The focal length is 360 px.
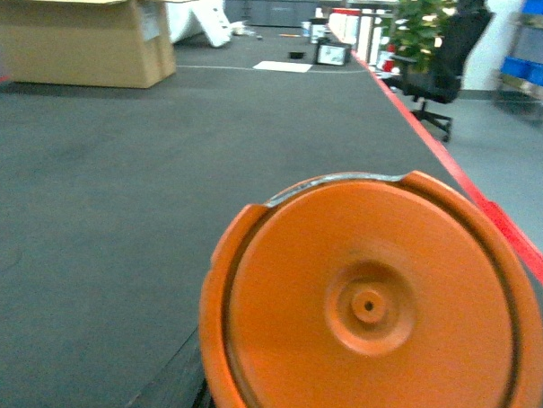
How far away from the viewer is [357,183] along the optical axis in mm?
74

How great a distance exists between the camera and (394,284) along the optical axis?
0.07 meters

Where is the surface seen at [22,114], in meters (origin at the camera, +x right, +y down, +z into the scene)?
(-0.632, -0.228, 0.935)

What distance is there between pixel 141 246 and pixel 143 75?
844mm

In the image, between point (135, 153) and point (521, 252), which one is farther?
point (135, 153)

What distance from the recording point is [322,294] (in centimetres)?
7.5

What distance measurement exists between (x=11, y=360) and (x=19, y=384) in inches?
1.18

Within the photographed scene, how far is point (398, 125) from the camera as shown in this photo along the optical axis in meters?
0.94

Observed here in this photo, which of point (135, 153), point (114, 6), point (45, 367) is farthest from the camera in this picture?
point (114, 6)

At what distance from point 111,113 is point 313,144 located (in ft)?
1.76

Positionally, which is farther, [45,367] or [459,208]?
[45,367]

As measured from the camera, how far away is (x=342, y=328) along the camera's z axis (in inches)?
2.92

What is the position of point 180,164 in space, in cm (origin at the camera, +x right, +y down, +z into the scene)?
(-17.5, -7.7, 70.4)

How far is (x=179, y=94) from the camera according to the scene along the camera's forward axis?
112.1 centimetres

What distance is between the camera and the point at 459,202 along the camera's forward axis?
0.07 meters

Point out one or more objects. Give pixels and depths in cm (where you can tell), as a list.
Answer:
- black office chair [444, 73]
- orange cap [372, 302]: 7.3 cm

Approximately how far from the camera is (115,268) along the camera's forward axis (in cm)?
44.5

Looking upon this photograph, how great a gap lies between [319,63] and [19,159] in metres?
1.24
